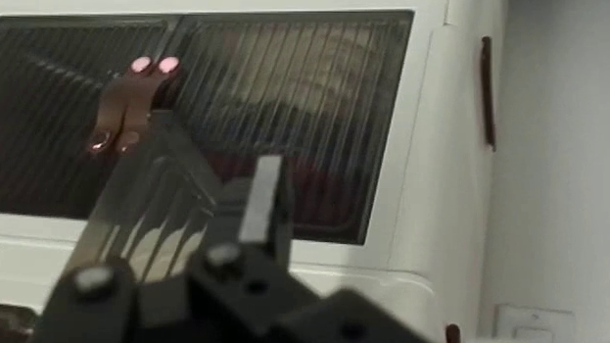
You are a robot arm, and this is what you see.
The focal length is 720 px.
> Say the depth of the spot at (325, 220).
43.0 cm
> Say the depth of the spot at (22, 24).
65.6 cm
> Say the depth of the spot at (164, 342).
11.6 cm
> Say the depth of the spot at (60, 193).
50.5 cm
> Say the depth of the spot at (227, 65).
55.0 cm
> Say the depth of the spot at (302, 322).
9.6 cm
> How far from the camera would you say the spot at (19, 4) is?
67.3 cm
